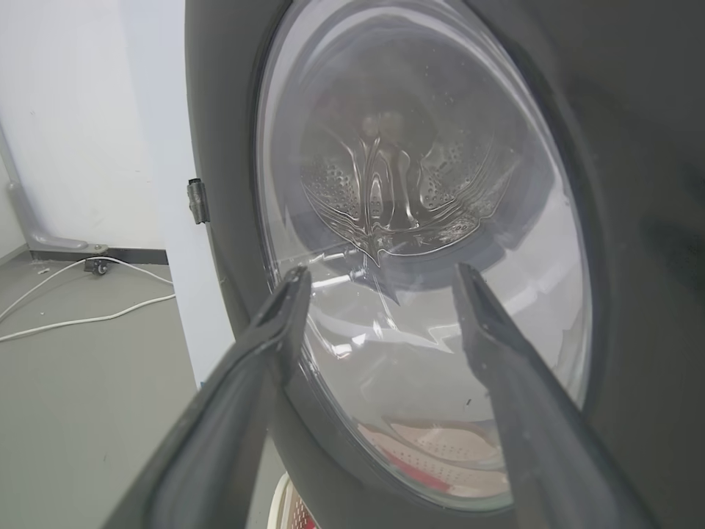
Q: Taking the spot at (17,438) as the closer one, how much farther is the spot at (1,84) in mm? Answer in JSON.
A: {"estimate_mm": 259}
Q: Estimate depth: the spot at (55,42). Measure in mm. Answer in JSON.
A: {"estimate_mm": 871}
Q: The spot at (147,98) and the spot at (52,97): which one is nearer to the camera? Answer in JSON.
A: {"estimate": "spot at (147,98)"}
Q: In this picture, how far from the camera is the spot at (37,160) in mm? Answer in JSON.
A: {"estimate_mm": 1031}
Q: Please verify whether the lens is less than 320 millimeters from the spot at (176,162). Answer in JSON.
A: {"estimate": false}
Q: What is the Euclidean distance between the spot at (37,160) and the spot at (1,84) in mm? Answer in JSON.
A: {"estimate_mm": 197}
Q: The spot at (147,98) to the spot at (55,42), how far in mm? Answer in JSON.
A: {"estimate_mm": 784}
